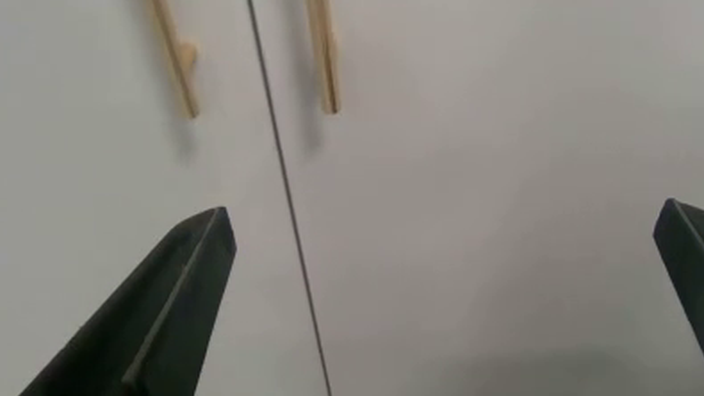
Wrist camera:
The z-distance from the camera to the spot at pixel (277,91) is 34.1 cm.
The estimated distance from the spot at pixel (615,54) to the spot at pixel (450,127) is 10.2 cm.
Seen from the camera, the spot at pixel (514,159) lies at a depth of 36.8 cm.
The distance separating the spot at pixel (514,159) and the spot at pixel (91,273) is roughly 32.7 cm.
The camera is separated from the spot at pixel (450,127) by 35.3 cm.
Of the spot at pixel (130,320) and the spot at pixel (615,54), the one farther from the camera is the spot at pixel (615,54).
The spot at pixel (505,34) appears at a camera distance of 31.1 cm.
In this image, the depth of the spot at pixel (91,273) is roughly 45.7 cm.
